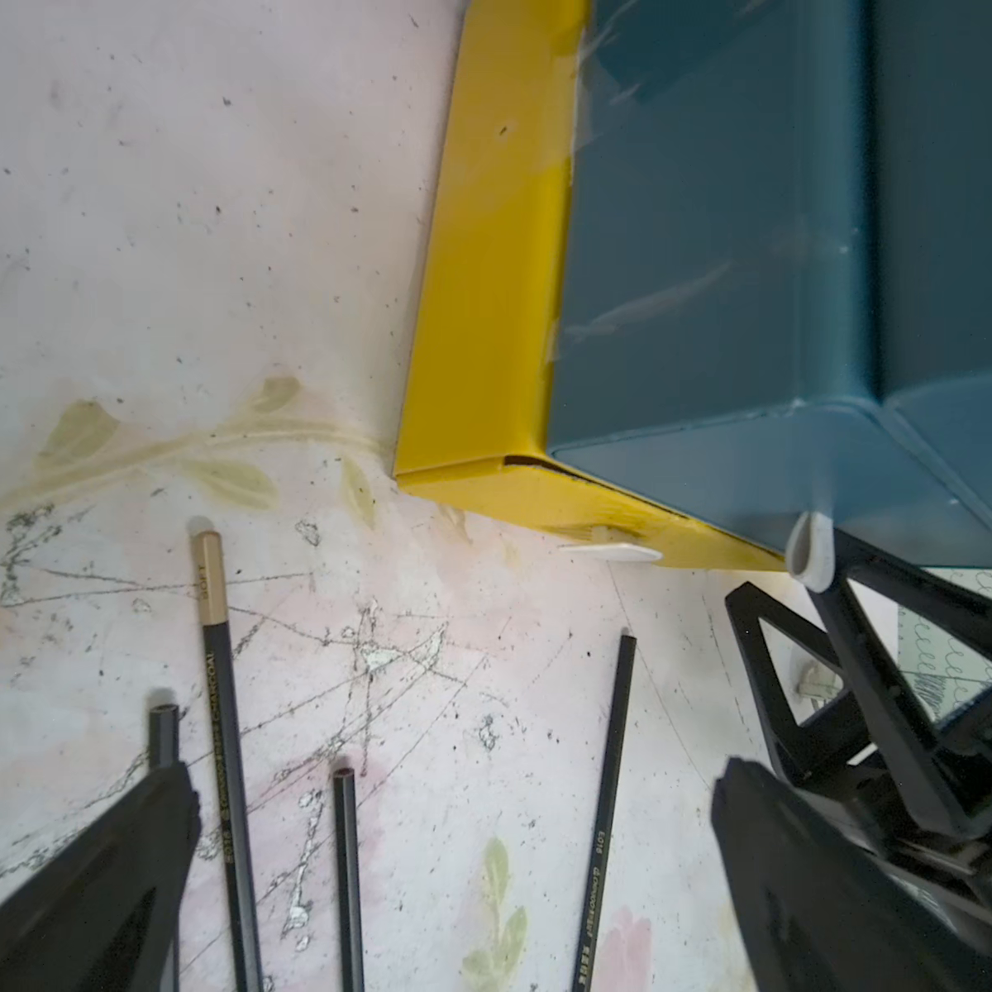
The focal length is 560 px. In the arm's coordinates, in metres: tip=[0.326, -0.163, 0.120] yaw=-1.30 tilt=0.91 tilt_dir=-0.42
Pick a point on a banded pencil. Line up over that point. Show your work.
Banded pencil: pixel (221, 688)
Going straight down, the gripper lands at: (248, 707)
Error right in the image ≈ -0.010 m
Error up in the image ≈ 0.007 m
Image right, in the arm's axes = (cos(yaw), sin(yaw)) = (cos(-1.30), sin(-1.30)) = (0.267, -0.964)
Image up, in the arm's axes = (-sin(yaw), cos(yaw)) = (0.964, 0.267)
Move = error right × image right + error up × image up = -0.010 × (0.267, -0.964) + 0.007 × (0.964, 0.267) = (0.004, 0.012) m
Target = tip + move = (0.326, -0.163) + (0.004, 0.012) = (0.330, -0.151) m
Length of the move = √(0.004² + 0.012²) = 0.013 m
Lined up to begin with (within 0.02 m)? 0.013 < 0.02, so yes
